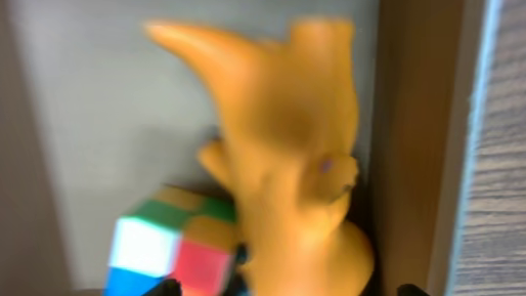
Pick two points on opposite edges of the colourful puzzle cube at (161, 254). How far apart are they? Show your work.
Actual size ≈ 5.4 cm
Edges: (113, 242), (229, 273)
Size in pixels = √((229 − 113)² + (273 − 242)²) = 120 px
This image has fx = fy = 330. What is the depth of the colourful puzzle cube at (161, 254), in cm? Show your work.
Depth = focal length × actual size ÷ size in pixels = 330 × 5.4 ÷ 120 = 14.9 cm
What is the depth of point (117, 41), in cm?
17.3
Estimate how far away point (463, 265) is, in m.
0.21
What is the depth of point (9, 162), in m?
0.16
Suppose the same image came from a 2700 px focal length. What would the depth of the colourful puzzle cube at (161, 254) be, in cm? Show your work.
Depth = focal length × actual size ÷ size in pixels = 2700 × 5.4 ÷ 120 = 121.5 cm
